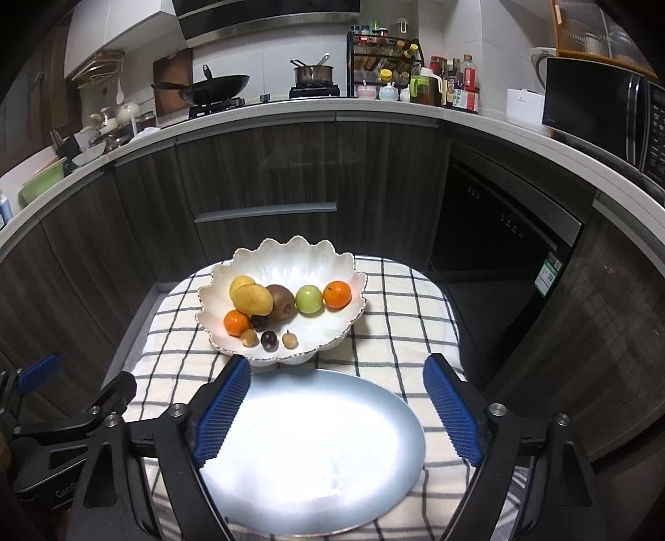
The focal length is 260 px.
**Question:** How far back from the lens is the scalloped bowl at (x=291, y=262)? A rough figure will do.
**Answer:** 0.52 m.

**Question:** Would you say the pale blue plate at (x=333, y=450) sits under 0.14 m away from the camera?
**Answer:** No.

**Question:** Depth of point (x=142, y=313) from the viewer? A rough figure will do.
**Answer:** 1.03 m.

